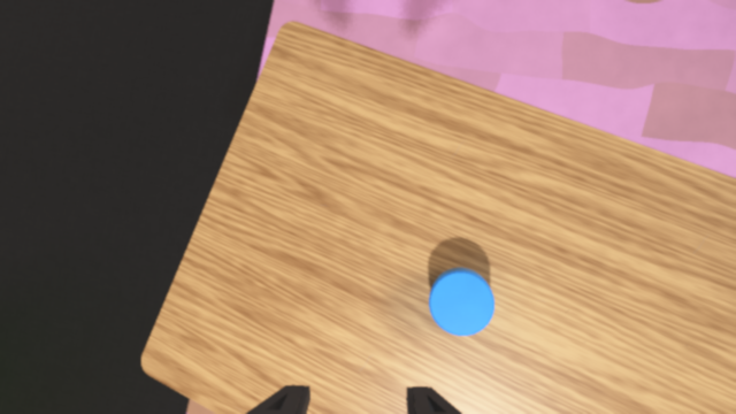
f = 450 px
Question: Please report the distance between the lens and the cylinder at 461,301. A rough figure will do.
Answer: 28 centimeters

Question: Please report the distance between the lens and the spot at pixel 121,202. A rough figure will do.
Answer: 139 centimeters

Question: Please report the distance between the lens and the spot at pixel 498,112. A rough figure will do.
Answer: 32 centimeters

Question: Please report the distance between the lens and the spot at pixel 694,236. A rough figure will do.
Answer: 29 centimeters

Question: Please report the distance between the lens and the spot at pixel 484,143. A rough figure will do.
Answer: 32 centimeters

